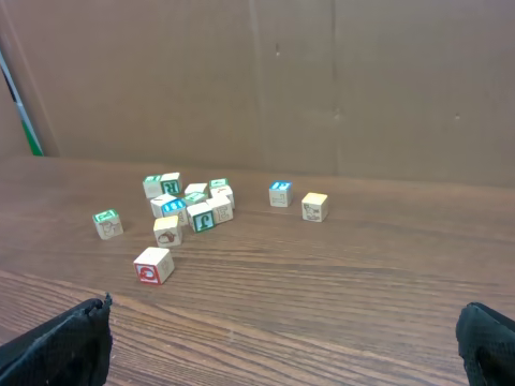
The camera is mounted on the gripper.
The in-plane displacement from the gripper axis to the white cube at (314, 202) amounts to 1.2 in right and 5.8 in down.
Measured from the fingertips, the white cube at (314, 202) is 15.7 in away.
